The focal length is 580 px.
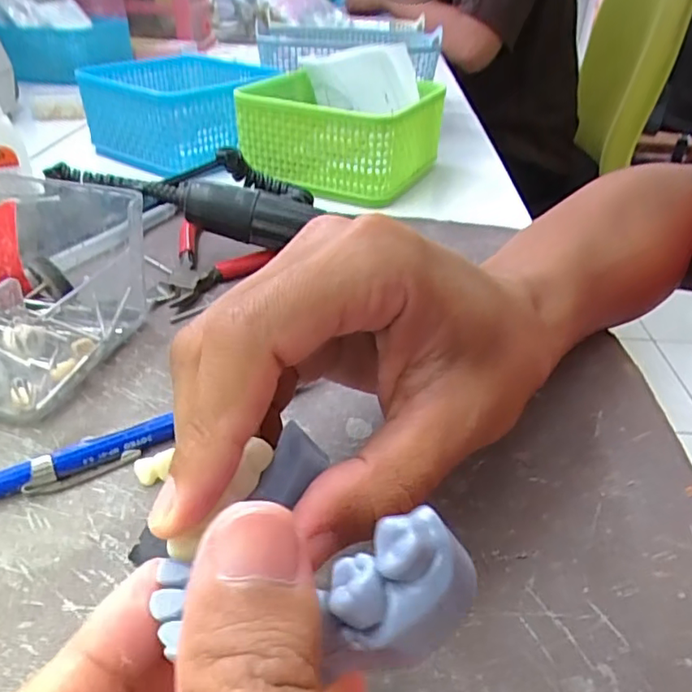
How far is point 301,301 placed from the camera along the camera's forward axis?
0.128 metres

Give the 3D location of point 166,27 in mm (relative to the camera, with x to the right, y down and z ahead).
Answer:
(-286, -509, 930)

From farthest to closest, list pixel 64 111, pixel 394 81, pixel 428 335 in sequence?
pixel 64 111, pixel 394 81, pixel 428 335

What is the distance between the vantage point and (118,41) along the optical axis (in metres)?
0.741

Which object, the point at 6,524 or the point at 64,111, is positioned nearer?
the point at 6,524

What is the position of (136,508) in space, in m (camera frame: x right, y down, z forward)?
(-0.069, 0.053, 0.191)

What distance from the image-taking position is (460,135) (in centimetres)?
57.8

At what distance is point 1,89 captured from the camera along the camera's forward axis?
1.825 ft

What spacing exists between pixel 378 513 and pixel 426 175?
15.31 inches

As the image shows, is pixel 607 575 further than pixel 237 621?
Yes

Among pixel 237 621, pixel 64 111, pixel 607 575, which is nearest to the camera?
pixel 237 621

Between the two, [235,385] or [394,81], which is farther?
[394,81]

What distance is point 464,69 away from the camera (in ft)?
3.316

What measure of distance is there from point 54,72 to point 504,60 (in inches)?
28.39

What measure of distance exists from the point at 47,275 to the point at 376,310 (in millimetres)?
188

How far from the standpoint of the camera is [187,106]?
42.1cm

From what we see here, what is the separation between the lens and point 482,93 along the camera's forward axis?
98.1cm

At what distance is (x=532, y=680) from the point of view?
151 millimetres

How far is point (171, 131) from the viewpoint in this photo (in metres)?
0.424

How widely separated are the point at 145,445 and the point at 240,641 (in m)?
0.140

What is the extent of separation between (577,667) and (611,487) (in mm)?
70

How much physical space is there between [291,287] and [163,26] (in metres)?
0.979

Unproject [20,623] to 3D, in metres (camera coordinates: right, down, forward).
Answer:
(-0.089, 0.076, 0.159)
